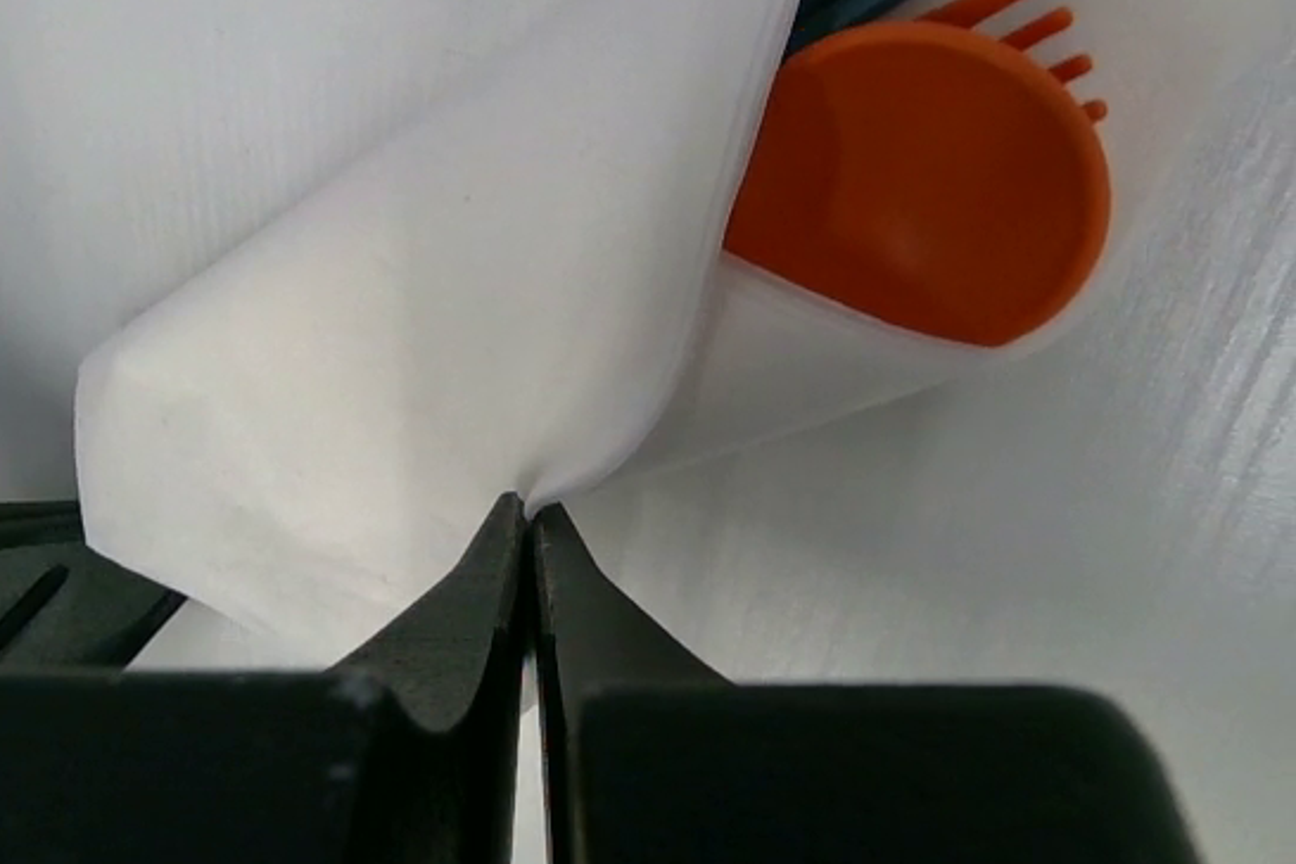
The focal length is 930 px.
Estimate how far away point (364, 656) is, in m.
0.086
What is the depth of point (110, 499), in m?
0.186
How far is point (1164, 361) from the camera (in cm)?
11.4
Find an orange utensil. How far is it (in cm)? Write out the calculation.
Location: (926, 186)
Opposite edges: (774, 82), (1109, 190)
Size in the image = √((1109 − 774)² + (190 − 82)²) = 352 px
Actual size ≈ 4.0 cm
Distance = focal length × actual size / size in the image = 930 × 4.0 / 352 = 10.6 cm
